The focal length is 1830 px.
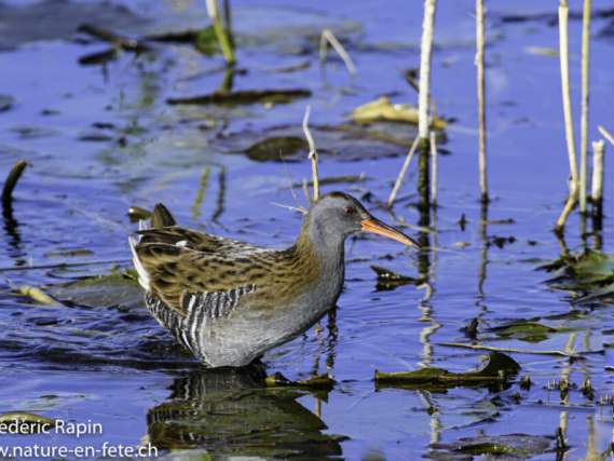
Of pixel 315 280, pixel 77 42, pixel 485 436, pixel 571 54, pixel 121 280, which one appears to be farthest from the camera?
pixel 77 42

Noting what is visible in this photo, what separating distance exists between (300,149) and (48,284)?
513 cm

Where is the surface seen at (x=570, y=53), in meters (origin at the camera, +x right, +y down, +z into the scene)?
(2.97, -2.00, 20.68)

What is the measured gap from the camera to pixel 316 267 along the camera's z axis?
967 cm

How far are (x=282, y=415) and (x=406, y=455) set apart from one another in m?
1.08

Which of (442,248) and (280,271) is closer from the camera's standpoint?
(280,271)

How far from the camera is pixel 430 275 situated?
1215cm

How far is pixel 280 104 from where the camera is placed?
19.2 meters

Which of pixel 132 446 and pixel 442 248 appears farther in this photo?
pixel 442 248

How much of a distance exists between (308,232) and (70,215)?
4645mm

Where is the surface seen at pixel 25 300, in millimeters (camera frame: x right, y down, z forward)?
(-1722, 429, 11213)

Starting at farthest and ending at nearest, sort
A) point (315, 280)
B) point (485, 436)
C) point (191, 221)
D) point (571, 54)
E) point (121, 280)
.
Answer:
point (571, 54)
point (191, 221)
point (121, 280)
point (315, 280)
point (485, 436)

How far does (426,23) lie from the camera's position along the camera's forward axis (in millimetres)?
13217

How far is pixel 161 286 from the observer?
1018cm

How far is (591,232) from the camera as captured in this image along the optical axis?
1333 centimetres

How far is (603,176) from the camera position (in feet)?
47.9

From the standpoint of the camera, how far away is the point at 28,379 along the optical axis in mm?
9291

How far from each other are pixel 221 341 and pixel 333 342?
2.73 feet

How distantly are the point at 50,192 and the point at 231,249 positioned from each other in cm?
483

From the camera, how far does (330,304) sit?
9703mm

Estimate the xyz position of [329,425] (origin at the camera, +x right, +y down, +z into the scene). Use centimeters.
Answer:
(10, 88, 828)

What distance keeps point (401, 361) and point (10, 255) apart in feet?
13.4

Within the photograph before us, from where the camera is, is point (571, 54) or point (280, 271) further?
point (571, 54)
